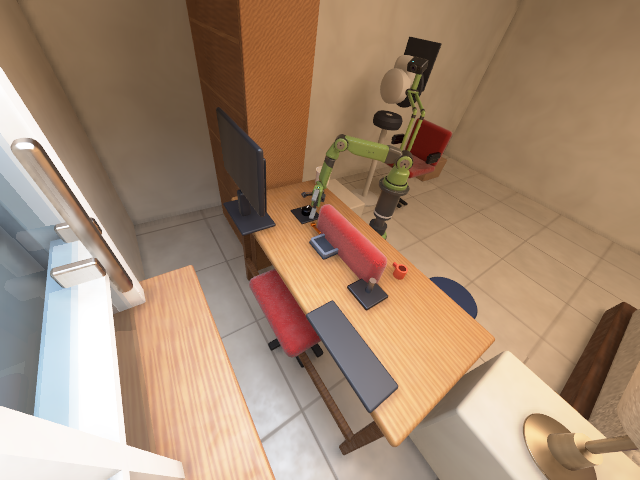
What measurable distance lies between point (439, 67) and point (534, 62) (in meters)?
1.310

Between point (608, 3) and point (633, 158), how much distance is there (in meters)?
1.654

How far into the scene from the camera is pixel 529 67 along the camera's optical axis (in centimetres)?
314.0

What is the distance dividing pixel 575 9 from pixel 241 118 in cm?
412.1

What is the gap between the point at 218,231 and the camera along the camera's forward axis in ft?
7.162

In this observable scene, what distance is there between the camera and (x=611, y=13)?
2.520m

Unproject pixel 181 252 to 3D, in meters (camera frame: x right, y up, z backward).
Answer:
(-1.131, -0.102, -1.954)

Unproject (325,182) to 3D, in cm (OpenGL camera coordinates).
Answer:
(3.1, 32.6, -135.8)

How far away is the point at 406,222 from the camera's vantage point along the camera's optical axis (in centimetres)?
268.7

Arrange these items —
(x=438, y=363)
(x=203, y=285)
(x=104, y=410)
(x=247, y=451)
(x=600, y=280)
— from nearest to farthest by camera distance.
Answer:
(x=104, y=410)
(x=247, y=451)
(x=438, y=363)
(x=203, y=285)
(x=600, y=280)

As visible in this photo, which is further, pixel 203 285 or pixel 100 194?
pixel 203 285

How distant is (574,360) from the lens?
1.742 meters

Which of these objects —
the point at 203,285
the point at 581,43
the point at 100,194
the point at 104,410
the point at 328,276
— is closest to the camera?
the point at 104,410

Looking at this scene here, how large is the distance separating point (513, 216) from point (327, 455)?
3426 millimetres

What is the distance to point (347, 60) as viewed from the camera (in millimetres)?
2236

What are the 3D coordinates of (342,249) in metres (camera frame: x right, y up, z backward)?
(0.104, -0.044, -1.101)

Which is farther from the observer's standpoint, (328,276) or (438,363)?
(328,276)

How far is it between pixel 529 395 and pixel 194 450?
4.157ft

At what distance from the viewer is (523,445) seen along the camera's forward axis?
0.876 m

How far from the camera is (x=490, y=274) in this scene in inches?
89.34

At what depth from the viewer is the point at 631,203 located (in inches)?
109.98

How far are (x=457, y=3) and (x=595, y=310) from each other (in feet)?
10.796

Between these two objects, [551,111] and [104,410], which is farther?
[551,111]
